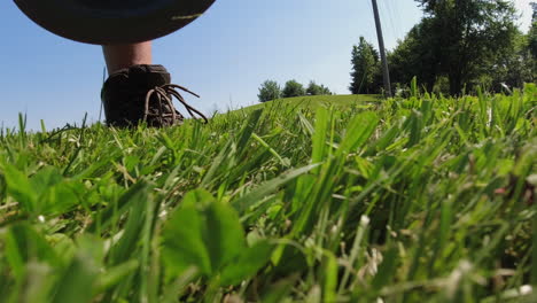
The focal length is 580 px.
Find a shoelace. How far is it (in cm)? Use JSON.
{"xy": [169, 101], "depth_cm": 92.3}
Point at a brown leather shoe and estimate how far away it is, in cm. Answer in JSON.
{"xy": [144, 98], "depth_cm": 108.4}
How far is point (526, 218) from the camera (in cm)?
45.7
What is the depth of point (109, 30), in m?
1.109
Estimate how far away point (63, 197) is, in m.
0.491
